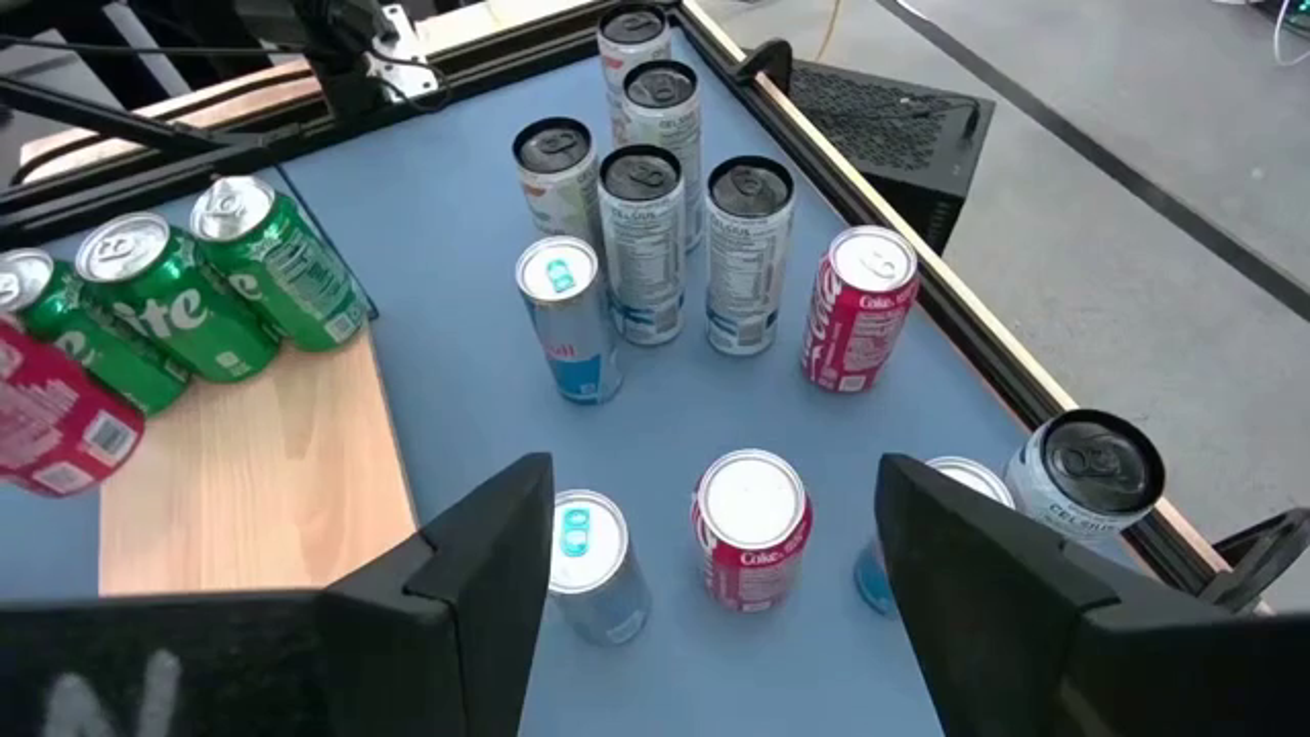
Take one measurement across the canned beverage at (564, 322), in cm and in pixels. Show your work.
Actual span ≈ 4.5 cm
Opposite edges: (537, 329), (605, 312)
Span in the image = √((605 - 537)² + (329 - 312)²) = 70 px
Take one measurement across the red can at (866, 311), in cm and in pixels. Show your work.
Actual span ≈ 6.2 cm
Opposite edges: (812, 294), (904, 324)
Span in the image = √((904 - 812)² + (324 - 294)²) = 97 px
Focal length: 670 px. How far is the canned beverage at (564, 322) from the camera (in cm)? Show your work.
Depth = focal length × actual span / span in the image = 670 × 4.5 / 70 = 43.1 cm
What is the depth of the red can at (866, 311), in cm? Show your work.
Depth = focal length × actual span / span in the image = 670 × 6.2 / 97 = 42.8 cm
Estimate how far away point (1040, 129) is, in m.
1.861
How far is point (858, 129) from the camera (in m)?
1.069
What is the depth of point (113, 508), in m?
0.439
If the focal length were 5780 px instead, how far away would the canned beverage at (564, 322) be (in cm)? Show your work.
Depth = focal length × actual span / span in the image = 5780 × 4.5 / 70 = 371.6 cm
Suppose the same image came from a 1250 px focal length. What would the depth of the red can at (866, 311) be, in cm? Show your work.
Depth = focal length × actual span / span in the image = 1250 × 6.2 / 97 = 79.9 cm
